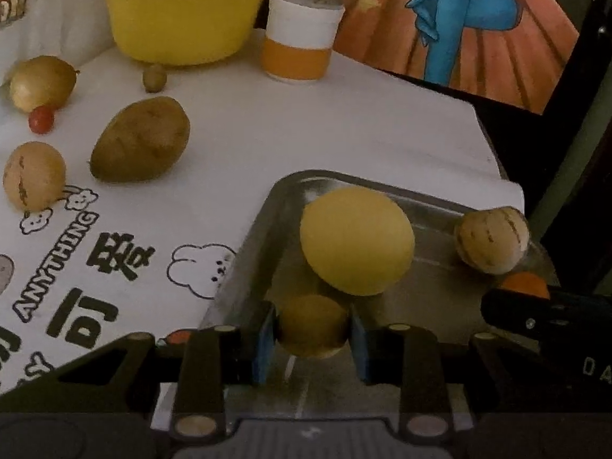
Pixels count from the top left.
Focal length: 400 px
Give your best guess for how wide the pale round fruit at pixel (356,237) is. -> I'd put it at 0.055m.
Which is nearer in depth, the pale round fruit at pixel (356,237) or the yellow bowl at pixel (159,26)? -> The pale round fruit is closest.
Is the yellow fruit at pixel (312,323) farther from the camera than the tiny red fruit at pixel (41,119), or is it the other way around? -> The tiny red fruit, by depth.
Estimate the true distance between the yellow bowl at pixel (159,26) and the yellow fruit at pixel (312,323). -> I get 0.337m.
